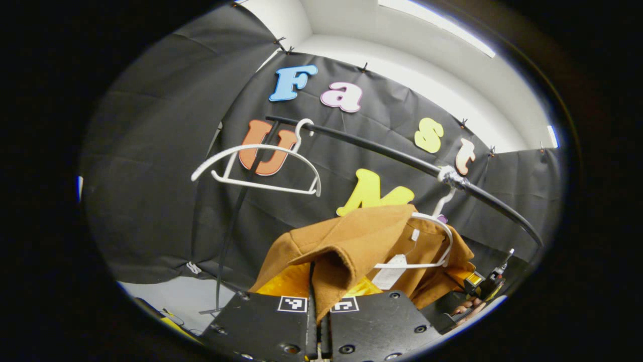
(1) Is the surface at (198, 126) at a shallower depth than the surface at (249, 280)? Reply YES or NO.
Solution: YES
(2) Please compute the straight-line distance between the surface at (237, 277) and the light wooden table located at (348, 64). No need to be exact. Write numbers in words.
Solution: Not in frame
